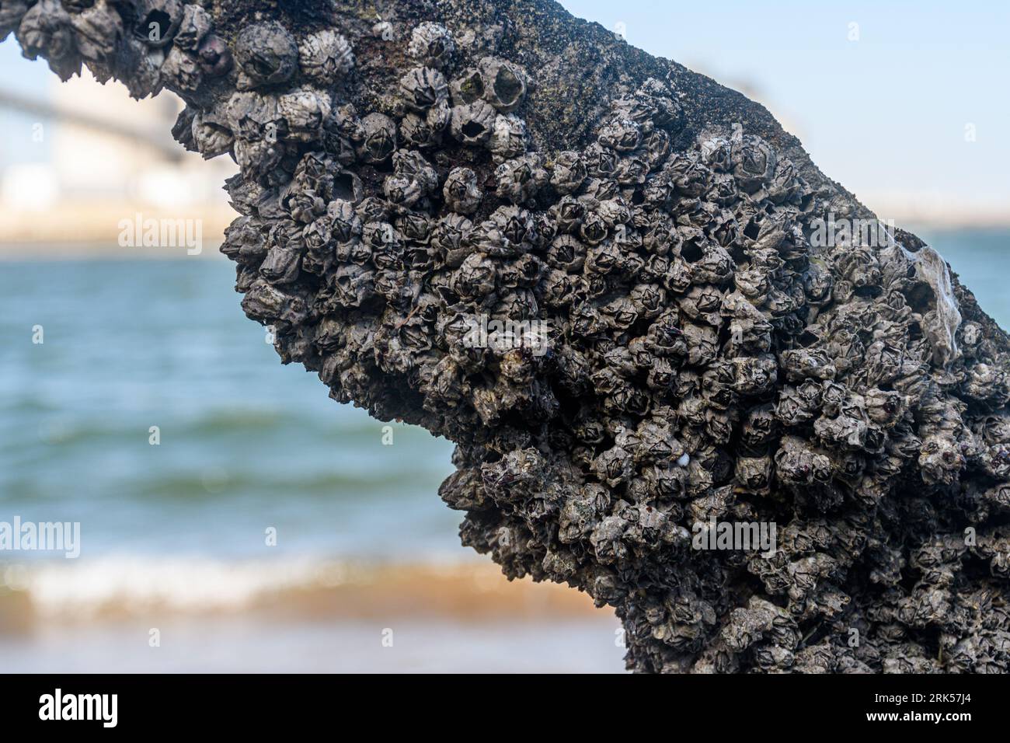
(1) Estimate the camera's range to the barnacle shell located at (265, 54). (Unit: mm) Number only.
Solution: 281
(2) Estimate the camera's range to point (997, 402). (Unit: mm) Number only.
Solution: 315
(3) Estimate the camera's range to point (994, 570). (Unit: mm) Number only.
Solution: 313
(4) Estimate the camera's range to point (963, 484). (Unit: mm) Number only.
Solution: 311
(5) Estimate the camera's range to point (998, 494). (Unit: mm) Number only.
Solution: 309
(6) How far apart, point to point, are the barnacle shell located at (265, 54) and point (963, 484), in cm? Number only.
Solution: 18.2
